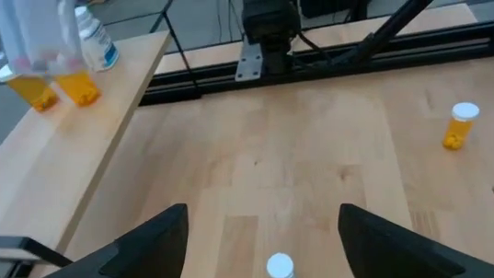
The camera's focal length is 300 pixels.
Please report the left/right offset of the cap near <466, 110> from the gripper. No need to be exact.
26 cm right.
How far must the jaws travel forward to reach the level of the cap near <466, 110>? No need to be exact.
26 cm.
